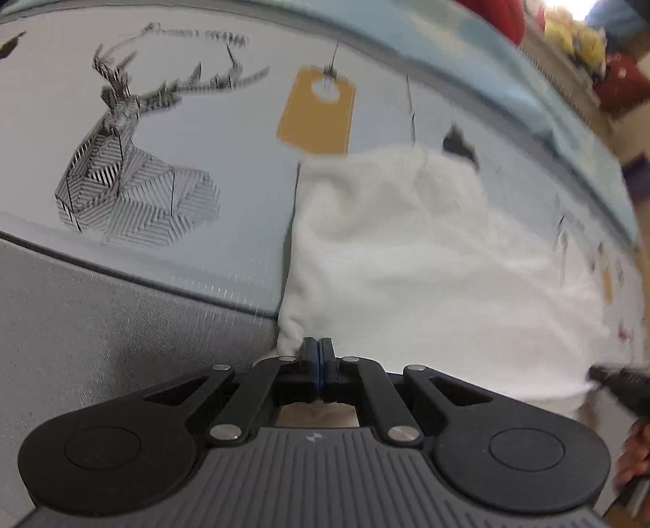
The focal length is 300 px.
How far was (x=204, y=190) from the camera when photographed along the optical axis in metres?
0.188

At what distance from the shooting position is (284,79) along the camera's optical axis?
0.242 meters

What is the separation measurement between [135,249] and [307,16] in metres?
0.363

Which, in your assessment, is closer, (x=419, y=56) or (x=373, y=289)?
(x=373, y=289)

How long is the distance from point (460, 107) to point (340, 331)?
0.366 m

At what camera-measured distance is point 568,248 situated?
34.5cm

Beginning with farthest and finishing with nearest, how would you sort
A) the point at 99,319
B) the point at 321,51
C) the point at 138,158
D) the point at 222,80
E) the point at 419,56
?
the point at 419,56
the point at 321,51
the point at 222,80
the point at 138,158
the point at 99,319

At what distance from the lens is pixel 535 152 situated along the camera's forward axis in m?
0.395

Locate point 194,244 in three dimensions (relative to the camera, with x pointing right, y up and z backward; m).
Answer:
(-0.075, 0.017, -0.176)

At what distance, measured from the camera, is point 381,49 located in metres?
0.323

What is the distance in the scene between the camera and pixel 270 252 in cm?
19.1

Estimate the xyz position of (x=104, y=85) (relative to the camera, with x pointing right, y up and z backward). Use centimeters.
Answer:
(-18.9, 16.7, -18.0)

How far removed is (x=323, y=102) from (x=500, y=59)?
1.618 ft

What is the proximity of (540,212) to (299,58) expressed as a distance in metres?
0.369

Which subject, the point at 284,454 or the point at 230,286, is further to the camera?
the point at 230,286

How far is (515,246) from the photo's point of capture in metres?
0.286

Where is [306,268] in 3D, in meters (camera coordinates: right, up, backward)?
(-0.006, 0.002, -0.176)

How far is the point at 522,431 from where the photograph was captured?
0.171 ft

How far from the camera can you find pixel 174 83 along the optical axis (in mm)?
203

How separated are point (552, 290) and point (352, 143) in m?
0.298

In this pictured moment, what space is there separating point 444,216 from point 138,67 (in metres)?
0.309

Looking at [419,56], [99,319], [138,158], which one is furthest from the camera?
[419,56]
